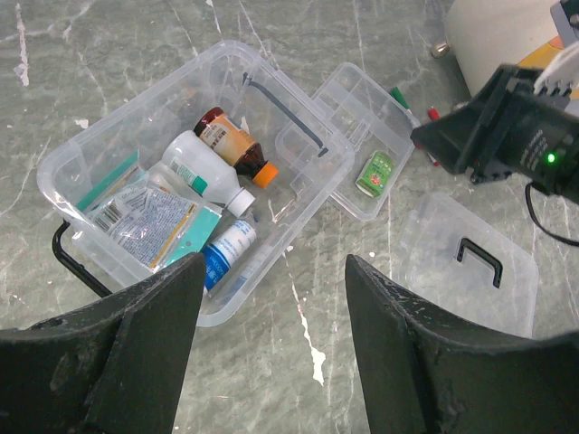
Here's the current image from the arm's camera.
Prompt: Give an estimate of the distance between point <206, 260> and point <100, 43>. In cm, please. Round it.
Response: Around 29 centimeters.

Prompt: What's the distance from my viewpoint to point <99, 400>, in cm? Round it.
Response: Somewhere near 7 centimeters.

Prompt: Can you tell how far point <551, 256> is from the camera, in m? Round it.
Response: About 0.58 meters from the camera.

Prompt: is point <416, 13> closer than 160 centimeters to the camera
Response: yes

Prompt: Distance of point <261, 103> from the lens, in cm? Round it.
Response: Roughly 37 centimeters.

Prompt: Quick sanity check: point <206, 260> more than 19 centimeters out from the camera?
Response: yes

